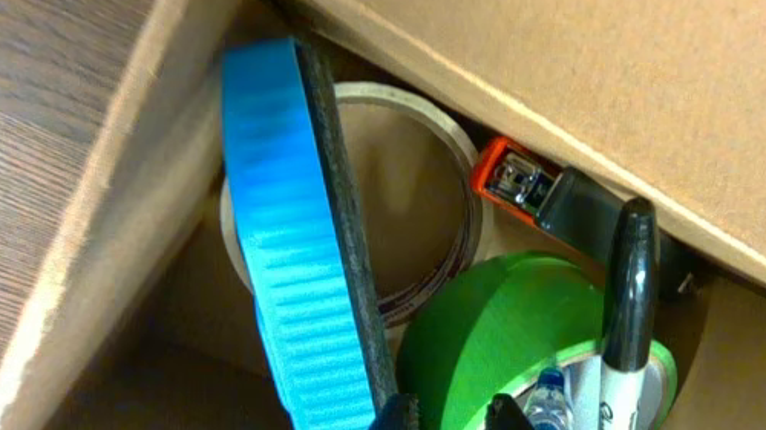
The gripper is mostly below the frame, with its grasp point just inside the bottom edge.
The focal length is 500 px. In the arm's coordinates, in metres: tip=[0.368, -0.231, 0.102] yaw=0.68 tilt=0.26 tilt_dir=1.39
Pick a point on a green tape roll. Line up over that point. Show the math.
Green tape roll: pixel (507, 323)
Where the gripper would land: (403, 250)
Offset right in the picture ≈ 0.026 m
Offset up in the picture ≈ -0.007 m
Picture right, in the arm's axes = (cos(yaw), sin(yaw)) = (cos(0.68), sin(0.68)) = (0.778, 0.629)
Picture up, in the arm's axes = (-sin(yaw), cos(yaw)) = (-0.629, 0.778)
Move = offset right * picture right + offset up * picture up = 0.026 * (0.778, 0.629) + (-0.007) * (-0.629, 0.778) = (0.025, 0.011) m
Goal = tip + move = (0.368, -0.231) + (0.025, 0.011) = (0.393, -0.220) m
Length of the move = sqrt(0.025^2 + 0.011^2) = 0.027 m
Lined up before moving (within 0.02 m)? 0.027 >= 0.02, so no
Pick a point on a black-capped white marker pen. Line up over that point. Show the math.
Black-capped white marker pen: pixel (633, 265)
Where the gripper would land: (403, 250)
Offset right in the picture ≈ 0.048 m
Offset up in the picture ≈ 0.021 m (measured in the arm's xy plane; from this camera angle, the point appears below the landing spot)
Picture right, in the arm's axes = (cos(yaw), sin(yaw)) = (cos(0.68), sin(0.68)) = (0.778, 0.629)
Picture up, in the arm's axes = (-sin(yaw), cos(yaw)) = (-0.629, 0.778)
Move = offset right * picture right + offset up * picture up = 0.048 * (0.778, 0.629) + 0.021 * (-0.629, 0.778) = (0.024, 0.047) m
Goal = tip + move = (0.368, -0.231) + (0.024, 0.047) = (0.392, -0.184) m
Length of the move = sqrt(0.024^2 + 0.047^2) = 0.053 m
Lined up before moving (within 0.02 m)? 0.053 >= 0.02, so no
